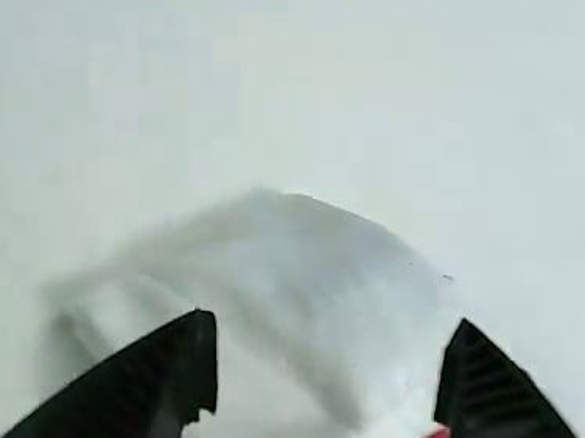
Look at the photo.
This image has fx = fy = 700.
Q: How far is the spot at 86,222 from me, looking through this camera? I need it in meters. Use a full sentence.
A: Seen from the camera, the spot at 86,222 lies at a depth of 0.343 metres.
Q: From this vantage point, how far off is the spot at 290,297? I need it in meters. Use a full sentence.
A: Seen from the camera, the spot at 290,297 lies at a depth of 0.293 metres.
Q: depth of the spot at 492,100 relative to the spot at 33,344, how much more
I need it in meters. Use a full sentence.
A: The camera's distance to the spot at 492,100 is greater than its distance to the spot at 33,344 by 0.133 metres.
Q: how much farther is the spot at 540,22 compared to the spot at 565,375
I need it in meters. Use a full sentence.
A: The difference in camera distance, the spot at 540,22 minus the spot at 565,375, is 0.068 metres.
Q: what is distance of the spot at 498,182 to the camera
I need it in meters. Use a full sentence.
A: The scene depth at the spot at 498,182 is 0.437 metres.
